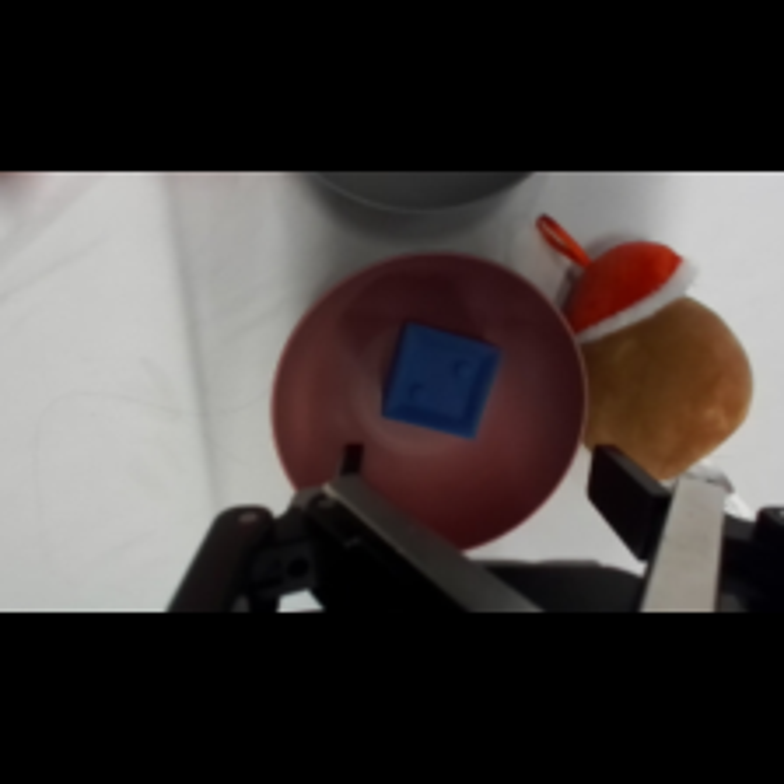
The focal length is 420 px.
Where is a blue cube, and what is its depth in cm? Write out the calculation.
Location: (439, 379)
Edges: (388, 368), (487, 392)
Span in pixels = √((487 - 388)² + (392 - 368)²) = 102 px
Physical span ≈ 6.0 cm
Depth = focal length · physical span / span in pixels = 420 · 6.0 / 102 = 24.7 cm
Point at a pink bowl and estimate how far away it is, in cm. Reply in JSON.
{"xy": [316, 376], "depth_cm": 25.3}
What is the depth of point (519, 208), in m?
0.259
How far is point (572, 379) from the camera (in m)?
0.230
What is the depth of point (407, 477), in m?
0.281
